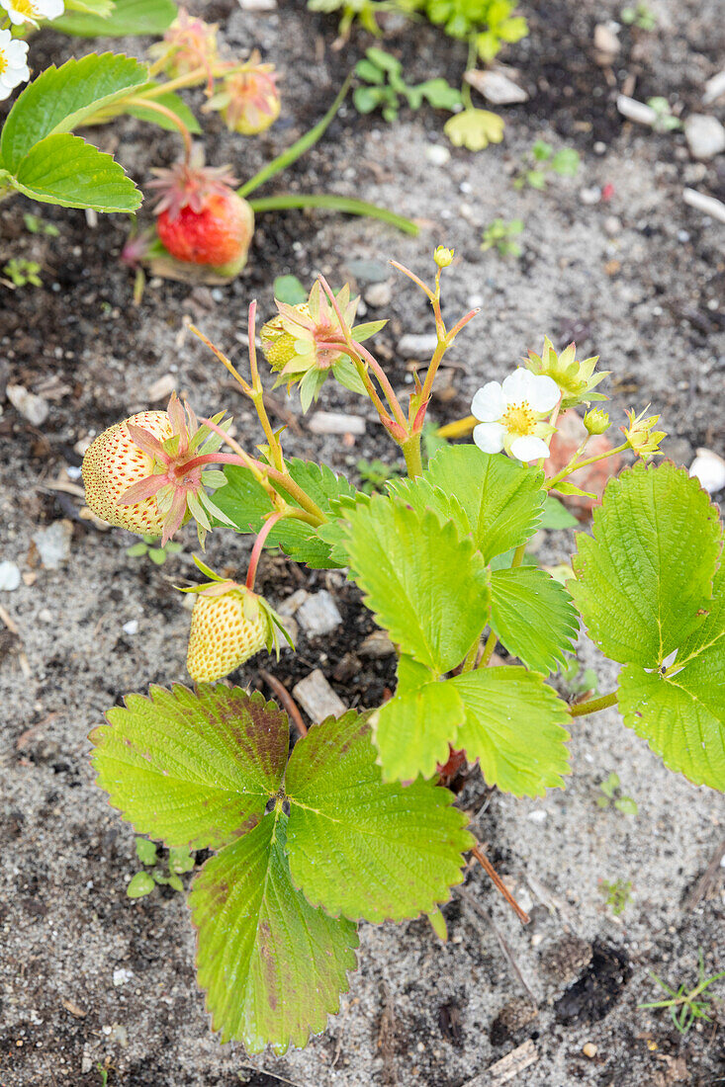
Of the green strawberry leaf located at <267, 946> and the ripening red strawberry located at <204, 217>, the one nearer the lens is the green strawberry leaf.
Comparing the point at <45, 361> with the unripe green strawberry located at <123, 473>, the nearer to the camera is the unripe green strawberry located at <123, 473>.
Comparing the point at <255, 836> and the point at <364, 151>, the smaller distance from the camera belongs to the point at <255, 836>.
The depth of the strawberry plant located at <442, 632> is 10.4 inches.
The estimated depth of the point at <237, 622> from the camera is 10.5 inches.
